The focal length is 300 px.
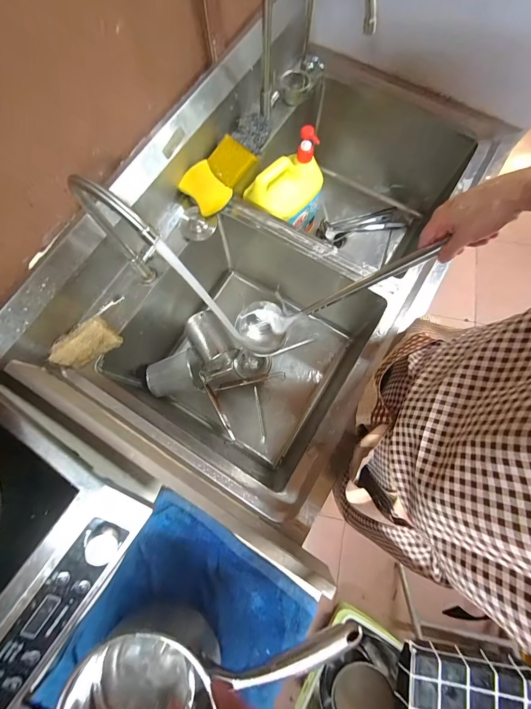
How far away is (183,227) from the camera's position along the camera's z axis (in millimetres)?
650

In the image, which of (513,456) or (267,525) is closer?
(513,456)

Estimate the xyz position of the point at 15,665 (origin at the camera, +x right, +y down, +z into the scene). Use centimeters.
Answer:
(-32.2, 40.1, 38.0)

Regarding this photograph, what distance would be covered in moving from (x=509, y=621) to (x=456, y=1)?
3.794 feet

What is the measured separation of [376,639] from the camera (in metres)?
1.039

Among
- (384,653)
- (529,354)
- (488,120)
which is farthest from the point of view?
(384,653)

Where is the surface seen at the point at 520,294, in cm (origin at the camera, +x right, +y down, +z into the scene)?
(111.0, -26.1, 128.5)

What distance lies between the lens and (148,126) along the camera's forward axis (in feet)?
1.908

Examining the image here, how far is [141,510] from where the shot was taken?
43.1 cm

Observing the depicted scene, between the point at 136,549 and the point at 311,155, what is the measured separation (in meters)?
0.894

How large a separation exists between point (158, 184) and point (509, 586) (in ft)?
2.589

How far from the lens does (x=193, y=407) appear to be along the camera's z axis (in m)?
0.833

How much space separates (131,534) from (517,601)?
0.440 meters

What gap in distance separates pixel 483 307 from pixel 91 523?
1.635 metres

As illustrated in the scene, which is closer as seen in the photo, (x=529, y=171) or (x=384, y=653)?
(x=529, y=171)

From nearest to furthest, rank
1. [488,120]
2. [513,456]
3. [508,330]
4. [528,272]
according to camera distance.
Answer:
[513,456], [508,330], [488,120], [528,272]

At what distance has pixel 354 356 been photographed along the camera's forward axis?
0.877 m

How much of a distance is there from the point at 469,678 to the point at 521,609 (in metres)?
0.596

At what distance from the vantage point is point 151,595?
457 millimetres

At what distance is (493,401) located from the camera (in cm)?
23.3

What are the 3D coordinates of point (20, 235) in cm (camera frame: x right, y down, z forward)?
(-41.0, -19.9, 49.4)

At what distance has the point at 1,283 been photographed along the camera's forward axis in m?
0.507
